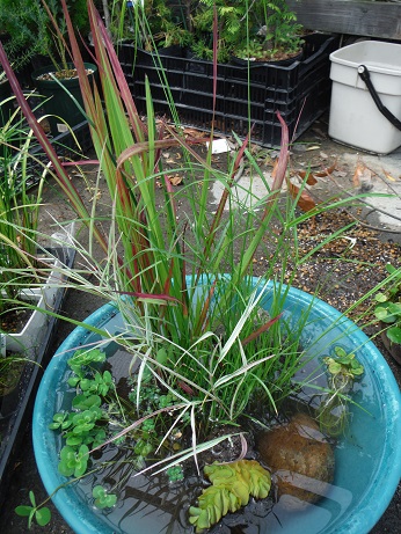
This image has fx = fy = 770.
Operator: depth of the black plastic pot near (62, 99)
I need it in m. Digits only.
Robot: 1.56
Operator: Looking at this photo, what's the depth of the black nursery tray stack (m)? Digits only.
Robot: 1.56
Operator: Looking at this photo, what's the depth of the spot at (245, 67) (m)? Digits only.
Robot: 1.49
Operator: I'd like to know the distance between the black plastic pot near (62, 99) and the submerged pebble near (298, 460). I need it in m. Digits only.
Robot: 0.97
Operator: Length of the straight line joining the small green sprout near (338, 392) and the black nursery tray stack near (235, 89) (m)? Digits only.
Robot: 0.83
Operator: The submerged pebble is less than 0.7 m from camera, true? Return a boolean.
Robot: false
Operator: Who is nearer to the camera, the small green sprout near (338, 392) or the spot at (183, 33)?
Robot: small green sprout near (338, 392)
